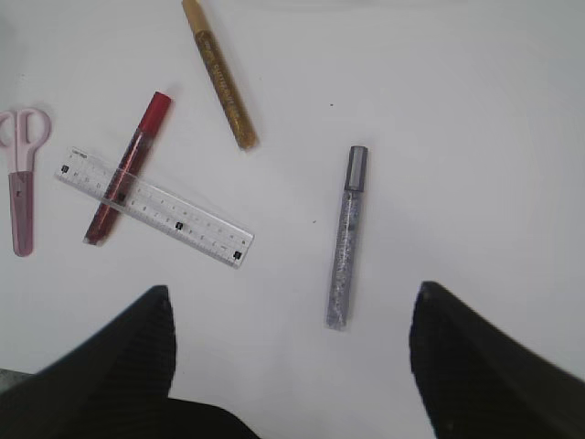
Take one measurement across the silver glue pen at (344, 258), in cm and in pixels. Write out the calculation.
Actual span ≈ 12.8 cm
Endpoints: (335, 328), (359, 146)
Apparent span = √((359 − 335)² + (328 − 146)²) = 184 px
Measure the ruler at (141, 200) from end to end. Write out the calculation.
Actual span ≈ 15.9 cm
Endpoints: (63, 161), (246, 252)
Apparent span = √((246 − 63)² + (252 − 161)²) = 204 px
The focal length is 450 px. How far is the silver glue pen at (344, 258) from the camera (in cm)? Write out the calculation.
Distance from the camera = focal length × actual span / apparent span = 450 × 12.8 / 184 = 31.3 cm
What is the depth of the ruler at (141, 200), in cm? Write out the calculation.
Distance from the camera = focal length × actual span / apparent span = 450 × 15.9 / 204 = 35.1 cm
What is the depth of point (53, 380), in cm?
7.6
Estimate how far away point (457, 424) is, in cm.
9.2
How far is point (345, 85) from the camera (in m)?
0.334
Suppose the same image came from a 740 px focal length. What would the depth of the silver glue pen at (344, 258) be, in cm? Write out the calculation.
Distance from the camera = focal length × actual span / apparent span = 740 × 12.8 / 184 = 51.5 cm
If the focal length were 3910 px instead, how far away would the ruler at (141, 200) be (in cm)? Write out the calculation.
Distance from the camera = focal length × actual span / apparent span = 3910 × 15.9 / 204 = 304.8 cm
